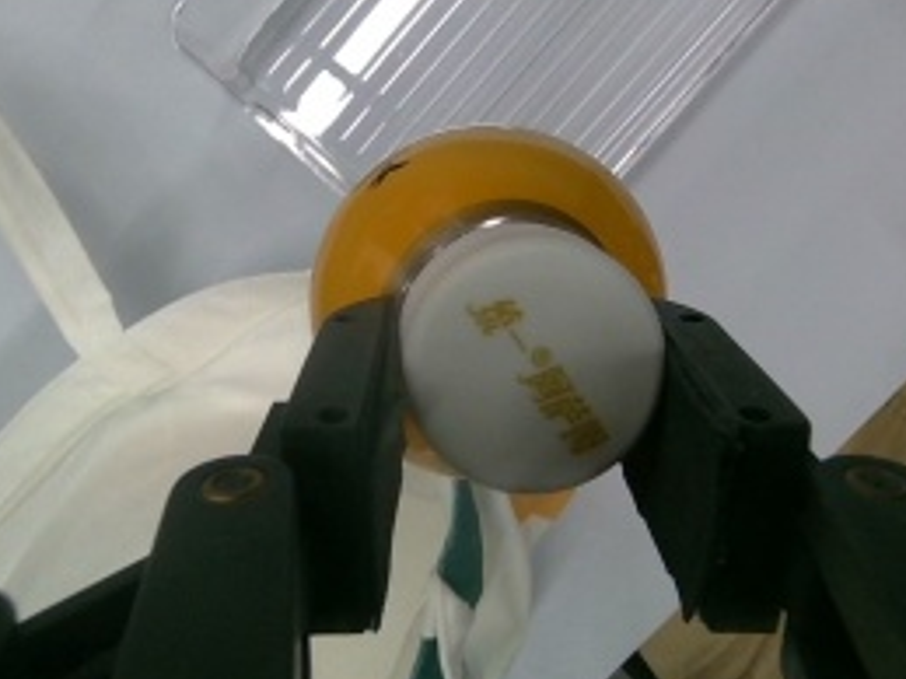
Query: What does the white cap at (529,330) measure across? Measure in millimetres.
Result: Best guess: 31 mm.
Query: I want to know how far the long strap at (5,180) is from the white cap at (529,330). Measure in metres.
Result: About 0.272 m apart.
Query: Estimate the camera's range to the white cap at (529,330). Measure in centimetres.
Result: Around 8.9 cm.
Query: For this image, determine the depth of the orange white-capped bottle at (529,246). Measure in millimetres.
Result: Somewhere near 87 mm.
